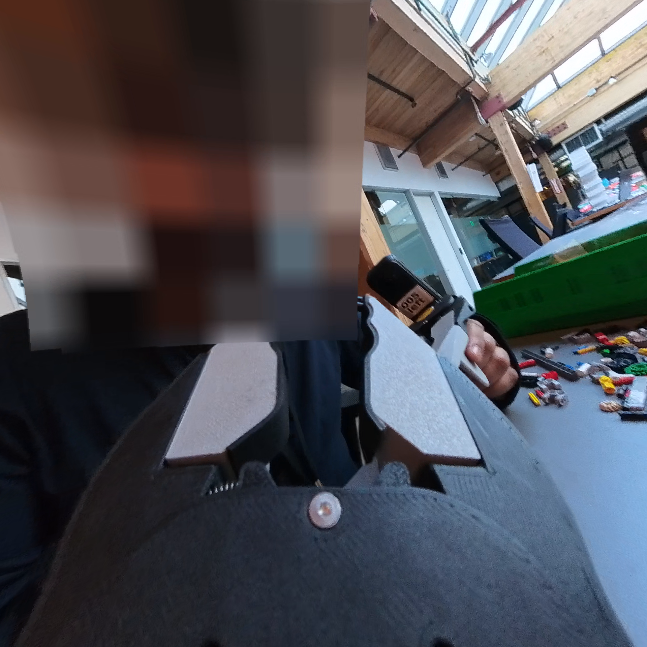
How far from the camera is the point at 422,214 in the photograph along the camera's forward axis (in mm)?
4593

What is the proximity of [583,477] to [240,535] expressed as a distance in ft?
0.78

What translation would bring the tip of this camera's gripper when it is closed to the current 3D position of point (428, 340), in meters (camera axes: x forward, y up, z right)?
(0.135, -0.032, 0.112)

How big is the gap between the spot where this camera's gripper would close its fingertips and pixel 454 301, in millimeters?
191

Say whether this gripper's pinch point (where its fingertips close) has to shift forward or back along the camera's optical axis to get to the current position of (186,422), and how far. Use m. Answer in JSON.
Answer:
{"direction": "back", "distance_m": 0.083}

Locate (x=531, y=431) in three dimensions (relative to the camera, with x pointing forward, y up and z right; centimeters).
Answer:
(24.1, -9.6, 18.5)

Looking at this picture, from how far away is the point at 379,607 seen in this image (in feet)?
0.13

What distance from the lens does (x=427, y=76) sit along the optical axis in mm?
3636

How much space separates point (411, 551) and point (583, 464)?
22.8cm

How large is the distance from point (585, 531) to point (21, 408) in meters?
0.40

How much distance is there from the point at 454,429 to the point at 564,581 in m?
0.03

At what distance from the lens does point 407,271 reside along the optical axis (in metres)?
0.31

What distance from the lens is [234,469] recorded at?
0.210 feet

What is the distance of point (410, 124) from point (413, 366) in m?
5.66

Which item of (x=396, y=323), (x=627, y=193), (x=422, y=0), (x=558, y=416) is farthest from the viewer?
(x=422, y=0)

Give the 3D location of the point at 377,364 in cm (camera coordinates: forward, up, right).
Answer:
(8.9, -1.4, 1.8)

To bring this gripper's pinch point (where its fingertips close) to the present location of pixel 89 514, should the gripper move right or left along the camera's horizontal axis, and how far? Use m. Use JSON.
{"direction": "left", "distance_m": 0.045}

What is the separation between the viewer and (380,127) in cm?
431.5

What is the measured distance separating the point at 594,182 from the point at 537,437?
171.16 inches

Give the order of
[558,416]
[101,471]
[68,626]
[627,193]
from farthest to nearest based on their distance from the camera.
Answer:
[627,193] → [558,416] → [101,471] → [68,626]

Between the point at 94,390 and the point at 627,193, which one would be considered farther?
the point at 627,193

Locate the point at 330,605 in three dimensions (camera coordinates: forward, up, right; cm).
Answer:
(3.9, -4.1, 0.1)

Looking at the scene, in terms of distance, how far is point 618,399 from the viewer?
0.767ft

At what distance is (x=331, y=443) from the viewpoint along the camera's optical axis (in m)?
0.37

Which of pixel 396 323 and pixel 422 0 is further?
pixel 422 0

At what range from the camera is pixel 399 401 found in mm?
76
